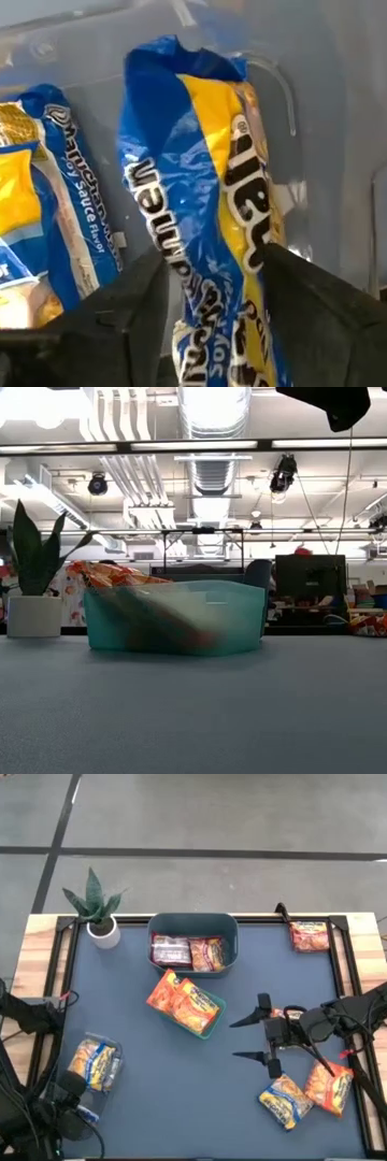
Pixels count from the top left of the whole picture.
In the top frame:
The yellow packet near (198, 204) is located 1 in from the end effector's fingertips.
